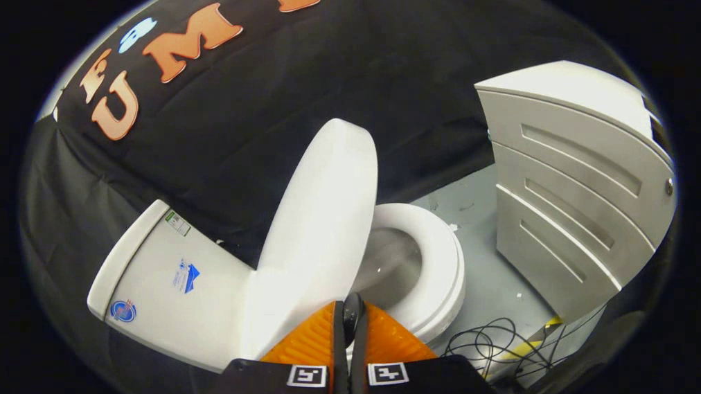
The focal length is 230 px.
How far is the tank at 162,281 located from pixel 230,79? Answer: 0.817m.
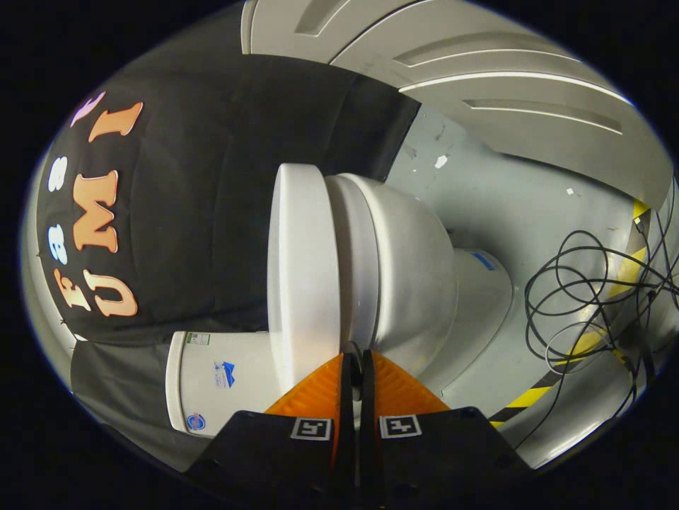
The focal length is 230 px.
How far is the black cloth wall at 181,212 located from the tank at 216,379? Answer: 0.745m.
